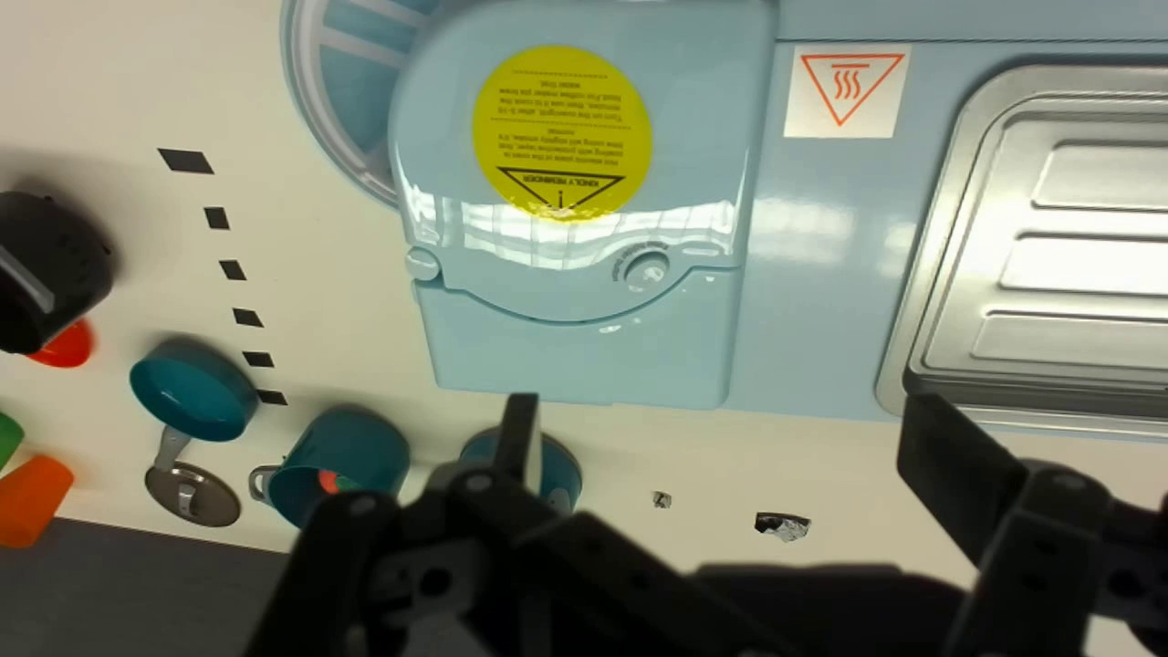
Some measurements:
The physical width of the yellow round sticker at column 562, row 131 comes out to six centimetres.
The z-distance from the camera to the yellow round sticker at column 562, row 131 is twenty-four centimetres.
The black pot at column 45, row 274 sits fifty-one centimetres from the camera.
